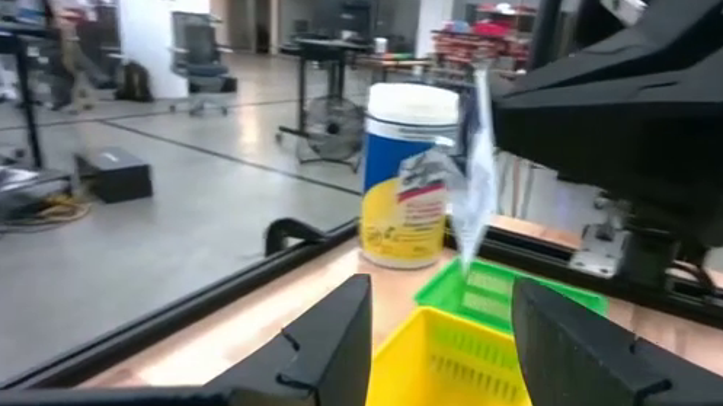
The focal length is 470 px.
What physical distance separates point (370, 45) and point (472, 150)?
4840 millimetres

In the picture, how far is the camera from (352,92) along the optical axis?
5226 mm

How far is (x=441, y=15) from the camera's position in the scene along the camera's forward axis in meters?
5.008

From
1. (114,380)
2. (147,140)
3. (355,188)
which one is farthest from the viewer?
(147,140)

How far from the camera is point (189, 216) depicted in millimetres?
2969

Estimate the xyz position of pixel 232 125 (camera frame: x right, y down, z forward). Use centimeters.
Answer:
(-140.7, -84.6, 535.2)

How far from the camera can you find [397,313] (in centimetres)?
48.7

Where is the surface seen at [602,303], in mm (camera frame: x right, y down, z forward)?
(221, 92, 411)

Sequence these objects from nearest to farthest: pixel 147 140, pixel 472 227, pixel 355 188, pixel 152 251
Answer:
pixel 472 227 < pixel 152 251 < pixel 355 188 < pixel 147 140

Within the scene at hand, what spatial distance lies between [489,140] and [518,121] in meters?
0.017

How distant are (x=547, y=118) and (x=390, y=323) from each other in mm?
375

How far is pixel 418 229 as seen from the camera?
1.839 feet

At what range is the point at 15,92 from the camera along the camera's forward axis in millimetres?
3490

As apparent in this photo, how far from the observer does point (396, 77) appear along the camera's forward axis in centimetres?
523.4

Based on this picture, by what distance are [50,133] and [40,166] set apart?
1093mm

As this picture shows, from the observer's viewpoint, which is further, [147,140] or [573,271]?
[147,140]

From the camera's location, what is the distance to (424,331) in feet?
1.278

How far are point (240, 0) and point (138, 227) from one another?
3959mm

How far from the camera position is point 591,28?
0.667ft

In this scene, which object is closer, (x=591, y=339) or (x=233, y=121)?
(x=591, y=339)

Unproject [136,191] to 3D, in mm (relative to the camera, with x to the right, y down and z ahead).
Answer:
(-1450, -73, 3187)

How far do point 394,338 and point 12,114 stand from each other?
13.448ft

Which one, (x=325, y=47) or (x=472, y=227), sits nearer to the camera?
(x=472, y=227)
